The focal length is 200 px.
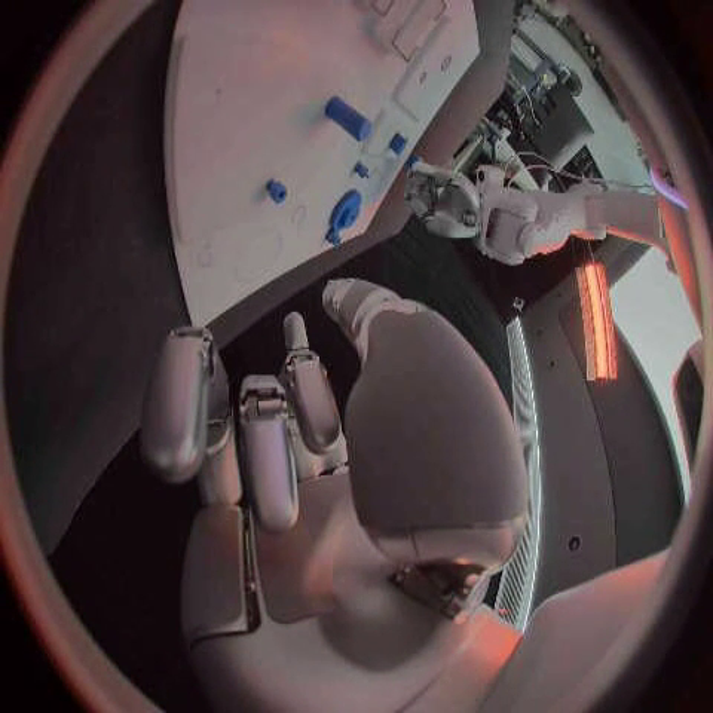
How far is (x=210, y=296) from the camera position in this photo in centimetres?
17.3

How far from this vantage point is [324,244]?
0.32m

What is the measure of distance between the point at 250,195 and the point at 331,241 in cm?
18.3

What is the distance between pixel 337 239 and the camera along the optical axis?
30.6 cm

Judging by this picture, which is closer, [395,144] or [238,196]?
[238,196]

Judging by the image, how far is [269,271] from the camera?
24.3 cm

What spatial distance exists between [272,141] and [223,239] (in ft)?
0.25

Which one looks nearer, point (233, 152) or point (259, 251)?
point (233, 152)

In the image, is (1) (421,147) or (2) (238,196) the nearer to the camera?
(2) (238,196)

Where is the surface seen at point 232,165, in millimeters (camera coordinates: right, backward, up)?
(-83, -101, 106)

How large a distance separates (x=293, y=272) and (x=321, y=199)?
12.6 cm

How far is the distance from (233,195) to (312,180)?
0.304 ft

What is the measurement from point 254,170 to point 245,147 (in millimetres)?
20

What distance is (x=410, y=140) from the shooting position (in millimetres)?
254

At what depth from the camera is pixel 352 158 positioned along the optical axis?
201 mm

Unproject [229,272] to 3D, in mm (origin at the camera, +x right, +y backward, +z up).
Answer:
(-125, -177, 67)

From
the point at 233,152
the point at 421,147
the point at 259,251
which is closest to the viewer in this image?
the point at 233,152

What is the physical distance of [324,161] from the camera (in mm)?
171

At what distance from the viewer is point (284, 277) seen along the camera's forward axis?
0.31m

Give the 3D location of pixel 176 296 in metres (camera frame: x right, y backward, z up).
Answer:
(-0.162, -0.140, 0.043)

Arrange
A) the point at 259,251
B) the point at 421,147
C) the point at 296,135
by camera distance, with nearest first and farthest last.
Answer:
1. the point at 296,135
2. the point at 259,251
3. the point at 421,147

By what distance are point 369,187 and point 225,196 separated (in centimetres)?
25.6

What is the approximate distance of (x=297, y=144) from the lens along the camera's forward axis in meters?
0.13
